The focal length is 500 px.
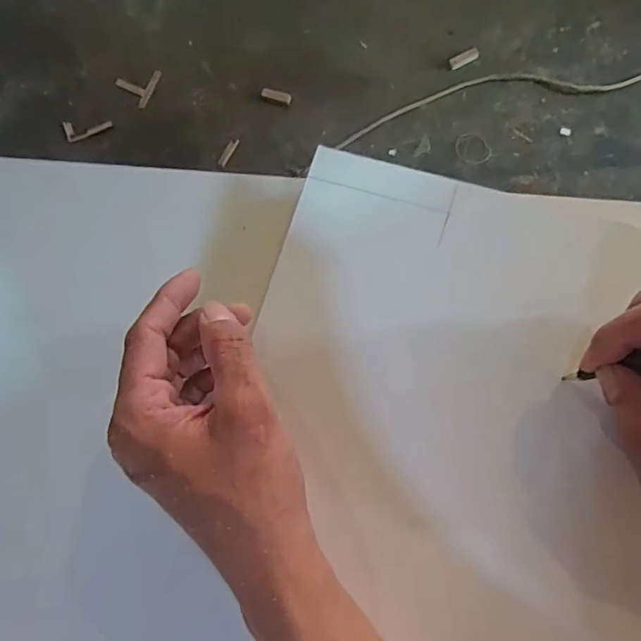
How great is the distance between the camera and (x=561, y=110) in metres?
1.149

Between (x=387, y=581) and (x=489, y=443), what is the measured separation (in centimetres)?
8.6

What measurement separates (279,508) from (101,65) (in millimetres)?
1356

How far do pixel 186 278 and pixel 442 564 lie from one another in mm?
193

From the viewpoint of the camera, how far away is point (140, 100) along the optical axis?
1.235 m

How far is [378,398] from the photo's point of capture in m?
0.268

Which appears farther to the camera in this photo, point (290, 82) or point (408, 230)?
point (290, 82)

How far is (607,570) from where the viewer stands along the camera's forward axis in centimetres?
23.7

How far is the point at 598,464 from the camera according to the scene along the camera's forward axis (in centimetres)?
24.7

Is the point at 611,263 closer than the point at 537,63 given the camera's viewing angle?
Yes

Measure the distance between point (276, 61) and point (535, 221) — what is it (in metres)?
1.157

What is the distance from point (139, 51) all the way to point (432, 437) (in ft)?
4.343

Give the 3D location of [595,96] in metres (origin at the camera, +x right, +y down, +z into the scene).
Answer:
(0.633, -0.515, 1.144)

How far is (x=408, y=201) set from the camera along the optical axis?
0.278 meters

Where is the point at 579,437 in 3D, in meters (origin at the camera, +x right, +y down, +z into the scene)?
(0.130, 0.059, 0.250)

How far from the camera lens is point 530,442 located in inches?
10.00

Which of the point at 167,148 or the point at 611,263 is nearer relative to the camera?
the point at 611,263

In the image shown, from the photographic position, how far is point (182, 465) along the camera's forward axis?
0.658ft

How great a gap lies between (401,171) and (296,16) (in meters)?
1.208

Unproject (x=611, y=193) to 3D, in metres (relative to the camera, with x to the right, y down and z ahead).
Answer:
(0.665, -0.290, 1.135)

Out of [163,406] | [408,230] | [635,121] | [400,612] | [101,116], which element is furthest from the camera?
[101,116]

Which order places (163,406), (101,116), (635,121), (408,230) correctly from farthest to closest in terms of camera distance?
(101,116) > (635,121) > (408,230) > (163,406)

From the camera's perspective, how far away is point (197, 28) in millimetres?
1246
